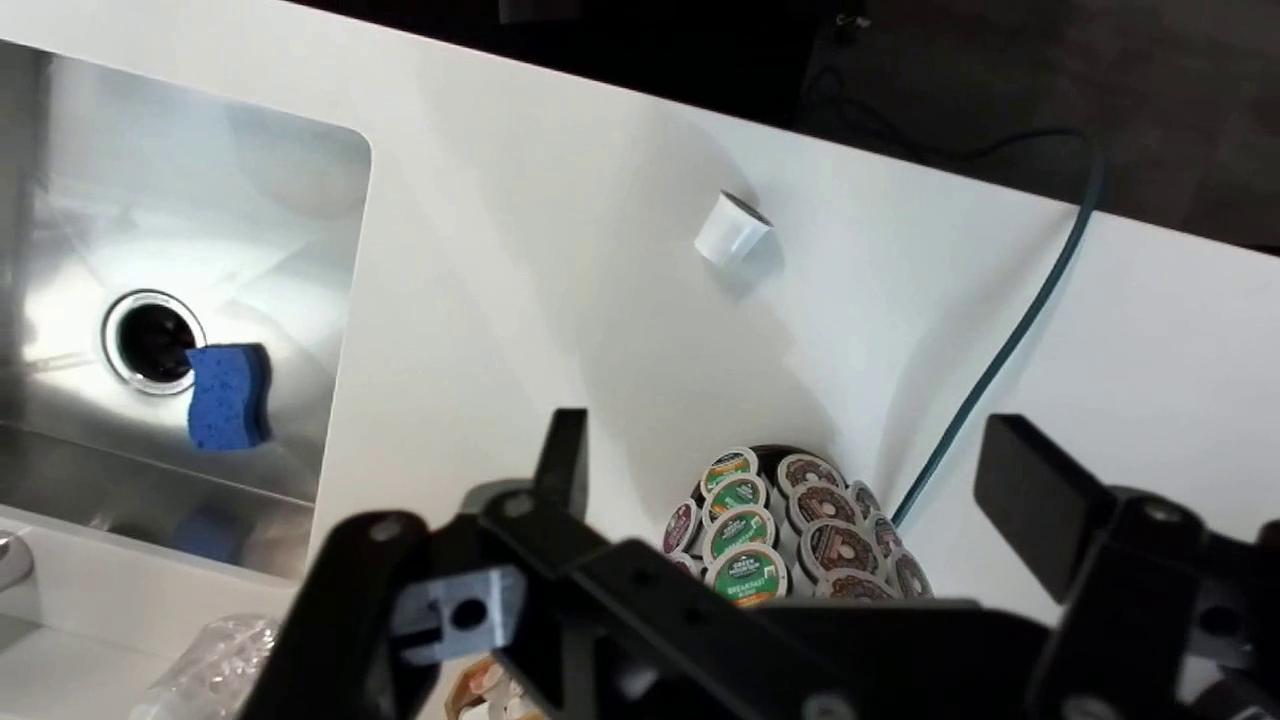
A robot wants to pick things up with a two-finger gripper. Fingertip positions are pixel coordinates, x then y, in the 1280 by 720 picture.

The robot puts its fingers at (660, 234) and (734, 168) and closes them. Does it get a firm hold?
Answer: No

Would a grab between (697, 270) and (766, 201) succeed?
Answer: Yes

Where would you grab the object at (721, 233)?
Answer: [[695, 211], [760, 256]]

